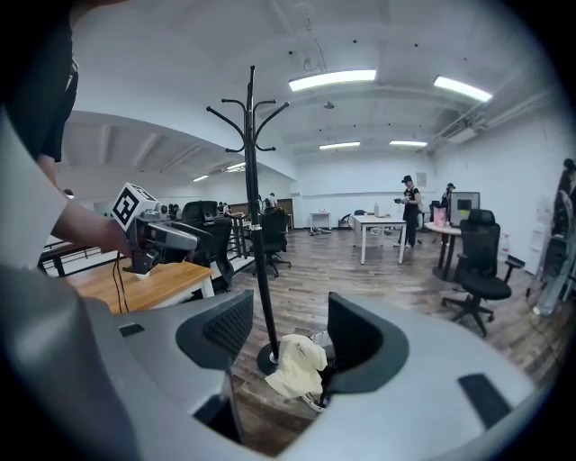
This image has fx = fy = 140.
[request] How far into the scene is the surface at (388, 124), counting from the camera? No need to be exact. Tell me briefly.
[reply] I'd estimate 9 ft.
[request] how far away is the surface at (386, 132) from the camera in this shot
No need to be exact. Tell me briefly.
[reply] That's 11 ft.
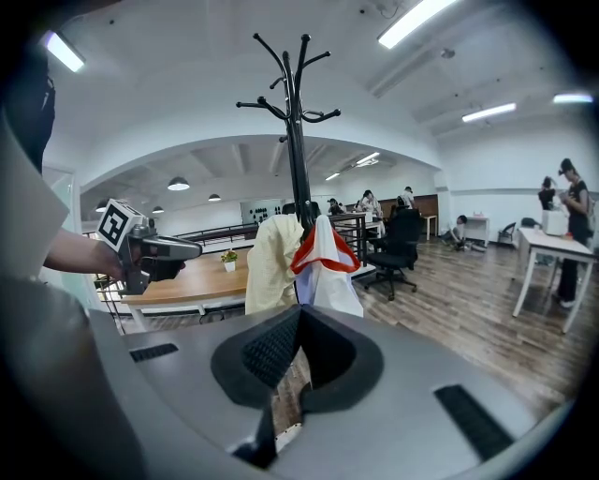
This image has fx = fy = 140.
[request] How far into the scene is the surface at (204, 260), counting from the camera? No need to be exact. Tell me briefly.
[reply] I'd estimate 4 ft.
[request] how far away is the surface at (217, 307) from the camera in this shot
No need to be exact. Tell me briefly.
[reply] That's 5 ft.
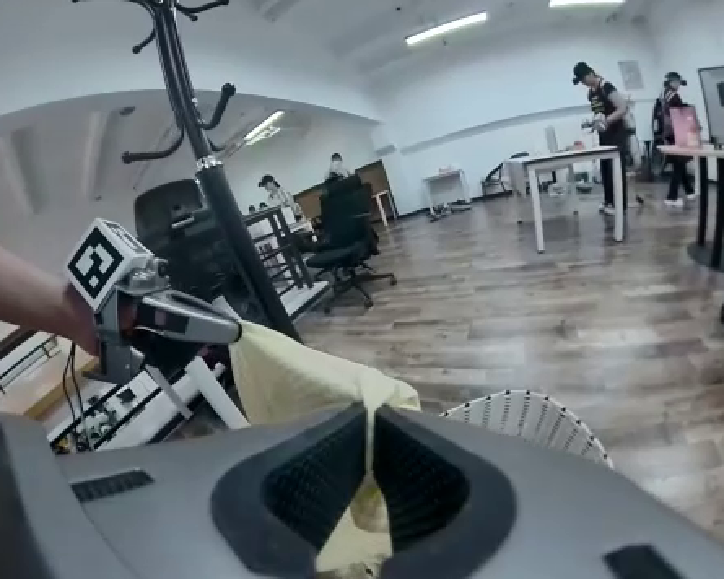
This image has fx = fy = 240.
[request] How far into the scene is the surface at (560, 204), counting from the camera? No need to be exact. Tell me briefly.
[reply] I'd estimate 9 ft.
[request] how far away is the surface at (231, 116) from the camera in this shot
No need to be exact. Tell me briefly.
[reply] That's 13 ft.
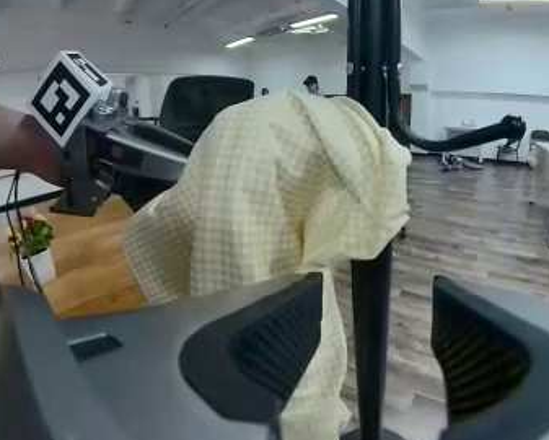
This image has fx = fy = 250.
[request] How far into the scene is the surface at (538, 18), counting from the camera? No need to be exact. Tell me briefly.
[reply] I'd estimate 5 ft.
[request] how far away is the surface at (300, 12) from the camera in this shot
No need to be exact. Tell me briefly.
[reply] That's 13 ft.
